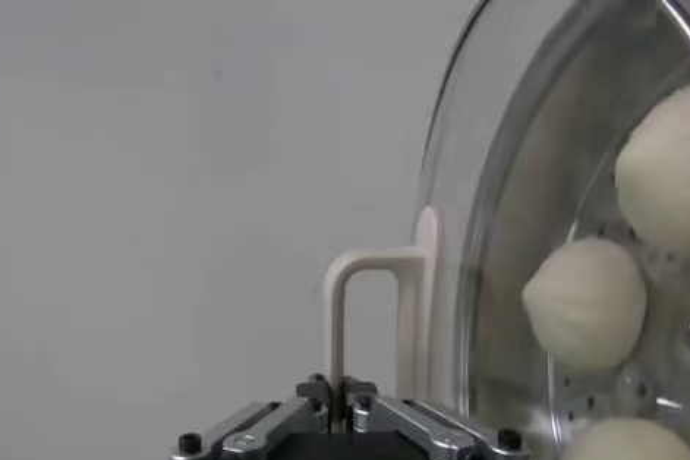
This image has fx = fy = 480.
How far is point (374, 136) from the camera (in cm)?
52.0
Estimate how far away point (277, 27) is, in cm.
50.0
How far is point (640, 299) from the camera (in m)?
0.266
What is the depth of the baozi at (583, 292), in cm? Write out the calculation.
Real size ≈ 7.7 cm
Edges: (567, 243), (609, 368)
Size in pixels = √((609 - 567)² + (368 - 243)²) = 132 px
Distance from the camera = focal length · real size / size in pixels = 480 · 7.7 / 132 = 28.0 cm
